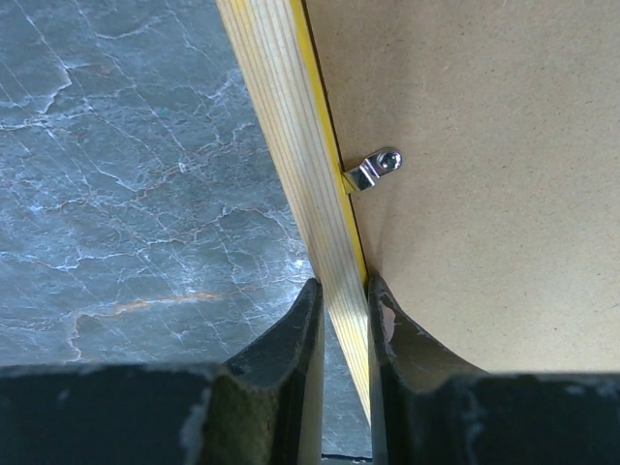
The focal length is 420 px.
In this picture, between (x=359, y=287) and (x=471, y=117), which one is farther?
(x=359, y=287)

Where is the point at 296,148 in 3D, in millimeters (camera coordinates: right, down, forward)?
(-3, -23, 115)

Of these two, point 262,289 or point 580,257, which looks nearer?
point 580,257

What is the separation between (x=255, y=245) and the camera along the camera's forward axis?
157mm

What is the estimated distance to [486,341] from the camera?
0.570 ft

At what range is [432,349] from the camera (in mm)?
82

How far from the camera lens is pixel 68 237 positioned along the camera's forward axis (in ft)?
0.550

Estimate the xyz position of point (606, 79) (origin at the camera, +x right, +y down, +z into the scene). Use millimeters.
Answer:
(74, -38, 97)

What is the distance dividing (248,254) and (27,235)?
0.279ft

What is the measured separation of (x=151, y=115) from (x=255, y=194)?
3.8cm

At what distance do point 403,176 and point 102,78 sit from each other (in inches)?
3.52

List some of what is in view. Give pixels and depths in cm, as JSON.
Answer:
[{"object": "rail", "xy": [294, 136], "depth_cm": 11.3}, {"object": "small metal turn clip", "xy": [375, 170], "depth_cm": 12.4}]

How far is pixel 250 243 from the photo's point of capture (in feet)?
0.514

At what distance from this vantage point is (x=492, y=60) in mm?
99

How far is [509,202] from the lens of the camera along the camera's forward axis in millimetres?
126

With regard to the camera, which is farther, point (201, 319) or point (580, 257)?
point (201, 319)

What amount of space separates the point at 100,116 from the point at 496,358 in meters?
0.180

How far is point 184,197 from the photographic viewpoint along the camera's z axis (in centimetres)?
14.6
